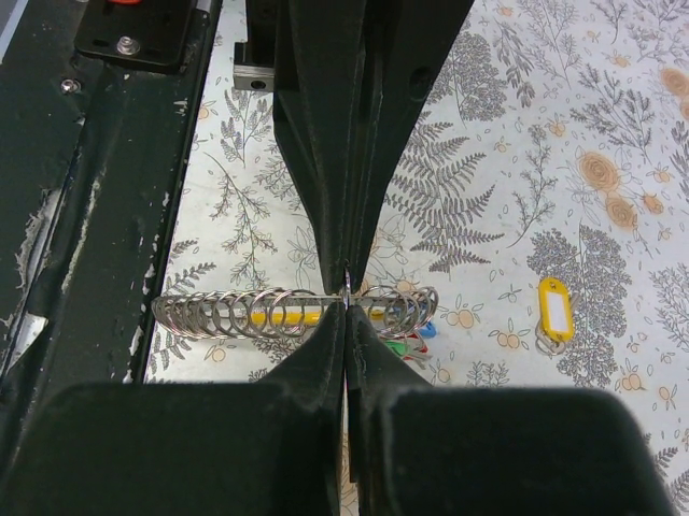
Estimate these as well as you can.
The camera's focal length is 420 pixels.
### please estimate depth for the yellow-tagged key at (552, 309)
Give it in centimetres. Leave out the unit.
29.8

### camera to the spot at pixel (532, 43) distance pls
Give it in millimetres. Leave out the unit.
408

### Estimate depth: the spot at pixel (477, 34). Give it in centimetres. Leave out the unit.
39.6

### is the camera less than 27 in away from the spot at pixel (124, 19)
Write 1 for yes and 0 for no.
1

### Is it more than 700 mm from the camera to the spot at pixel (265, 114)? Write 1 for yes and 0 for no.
0

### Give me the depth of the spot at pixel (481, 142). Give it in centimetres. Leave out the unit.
34.6

